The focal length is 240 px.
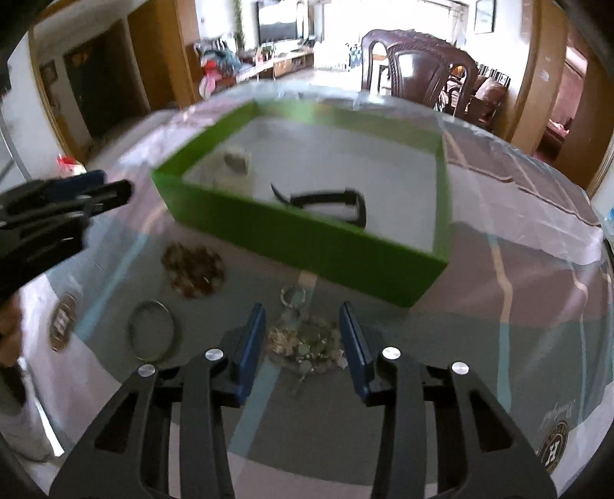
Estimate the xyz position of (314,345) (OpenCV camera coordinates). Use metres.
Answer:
(0.008, 0.072, 0.169)

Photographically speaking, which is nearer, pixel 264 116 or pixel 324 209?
pixel 324 209

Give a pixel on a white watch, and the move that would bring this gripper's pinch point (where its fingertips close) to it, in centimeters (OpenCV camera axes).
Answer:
[235, 163], offset (-8.6, -14.5, 14.6)

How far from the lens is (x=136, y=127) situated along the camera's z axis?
2.561 metres

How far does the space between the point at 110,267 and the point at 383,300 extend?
0.306 metres

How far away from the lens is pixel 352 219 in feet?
0.769

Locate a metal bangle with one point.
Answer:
(151,334)

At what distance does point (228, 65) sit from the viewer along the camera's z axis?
2.098 meters

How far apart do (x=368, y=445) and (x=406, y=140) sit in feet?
1.072

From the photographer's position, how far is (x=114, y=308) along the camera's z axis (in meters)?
0.188

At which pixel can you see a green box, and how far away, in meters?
[307,238], 0.169 meters

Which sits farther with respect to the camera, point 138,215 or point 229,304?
point 138,215

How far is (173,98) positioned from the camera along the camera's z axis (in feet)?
8.811

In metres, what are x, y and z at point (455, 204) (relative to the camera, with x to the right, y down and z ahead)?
(0.201, -0.060, 0.262)

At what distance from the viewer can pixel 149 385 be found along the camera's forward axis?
2.16 inches

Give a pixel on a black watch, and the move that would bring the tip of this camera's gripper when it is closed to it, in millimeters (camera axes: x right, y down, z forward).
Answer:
(329, 199), offset (26, -89, 110)

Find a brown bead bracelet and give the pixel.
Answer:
[194,269]

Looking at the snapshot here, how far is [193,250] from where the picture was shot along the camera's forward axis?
223 millimetres

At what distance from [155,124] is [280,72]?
2.147 m

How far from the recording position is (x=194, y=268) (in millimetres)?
209

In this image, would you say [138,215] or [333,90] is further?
[333,90]

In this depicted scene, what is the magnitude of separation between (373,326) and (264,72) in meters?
3.844
